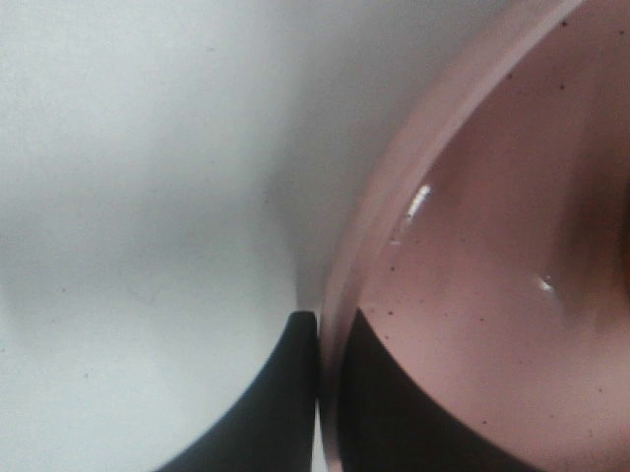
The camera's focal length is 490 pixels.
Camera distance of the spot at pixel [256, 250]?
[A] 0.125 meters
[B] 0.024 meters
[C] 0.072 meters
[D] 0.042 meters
A
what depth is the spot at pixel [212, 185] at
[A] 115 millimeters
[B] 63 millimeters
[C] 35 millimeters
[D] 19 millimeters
A
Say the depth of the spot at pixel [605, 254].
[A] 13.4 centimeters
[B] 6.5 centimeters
A
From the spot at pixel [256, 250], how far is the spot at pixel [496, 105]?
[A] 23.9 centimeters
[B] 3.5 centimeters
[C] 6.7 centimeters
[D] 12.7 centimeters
C
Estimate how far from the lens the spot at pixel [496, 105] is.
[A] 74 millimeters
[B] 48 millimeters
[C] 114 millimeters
C
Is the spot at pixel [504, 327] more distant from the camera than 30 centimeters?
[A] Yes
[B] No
B
